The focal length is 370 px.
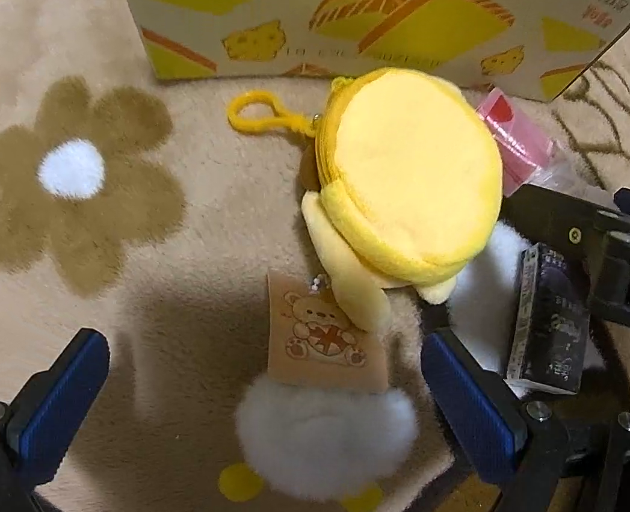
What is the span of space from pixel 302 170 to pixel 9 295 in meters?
0.145

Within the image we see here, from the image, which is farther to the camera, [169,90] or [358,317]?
[169,90]

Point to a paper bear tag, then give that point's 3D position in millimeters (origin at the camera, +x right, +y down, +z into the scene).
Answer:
(324, 334), at (4, 26, 123)

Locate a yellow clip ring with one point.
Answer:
(256, 111)

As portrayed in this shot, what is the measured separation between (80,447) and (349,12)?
0.212 metres

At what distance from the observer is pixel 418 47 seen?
14.8 cm

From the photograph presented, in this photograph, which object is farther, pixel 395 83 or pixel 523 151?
pixel 523 151

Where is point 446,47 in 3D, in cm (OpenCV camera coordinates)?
(6.5, -9.5, 14.8)

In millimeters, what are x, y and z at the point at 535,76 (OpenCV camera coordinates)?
(130, -97, 167)

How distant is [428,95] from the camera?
0.130 metres

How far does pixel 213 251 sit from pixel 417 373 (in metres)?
0.099

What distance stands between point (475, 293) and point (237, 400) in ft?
0.366

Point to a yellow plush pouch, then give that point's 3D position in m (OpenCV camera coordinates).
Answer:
(402,181), at (0.029, -0.024, 0.118)

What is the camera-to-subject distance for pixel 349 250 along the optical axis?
12.1 cm

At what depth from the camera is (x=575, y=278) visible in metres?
0.147

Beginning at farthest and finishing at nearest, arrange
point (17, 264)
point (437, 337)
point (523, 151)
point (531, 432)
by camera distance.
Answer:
point (523, 151) > point (17, 264) > point (437, 337) > point (531, 432)

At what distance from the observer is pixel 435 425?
0.144m

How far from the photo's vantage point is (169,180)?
0.148 meters

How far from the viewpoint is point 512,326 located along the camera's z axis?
0.158 metres

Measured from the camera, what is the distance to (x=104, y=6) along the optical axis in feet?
0.530
